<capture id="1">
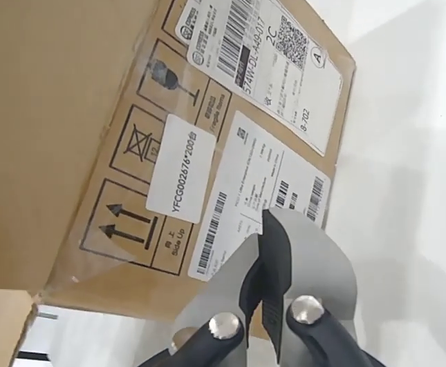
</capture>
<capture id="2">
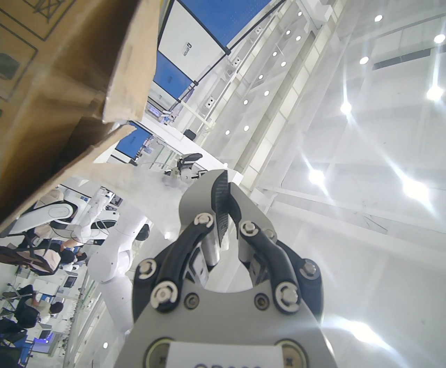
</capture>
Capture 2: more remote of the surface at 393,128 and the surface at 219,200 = the surface at 393,128
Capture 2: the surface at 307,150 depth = 577.1cm
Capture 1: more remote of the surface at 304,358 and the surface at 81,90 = the surface at 81,90
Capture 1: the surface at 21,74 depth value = 12.9cm
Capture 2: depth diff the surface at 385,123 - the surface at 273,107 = -274.4cm
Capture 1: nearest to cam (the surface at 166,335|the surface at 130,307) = the surface at 130,307
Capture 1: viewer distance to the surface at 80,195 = 14.7cm
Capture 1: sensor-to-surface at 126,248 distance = 15.8cm
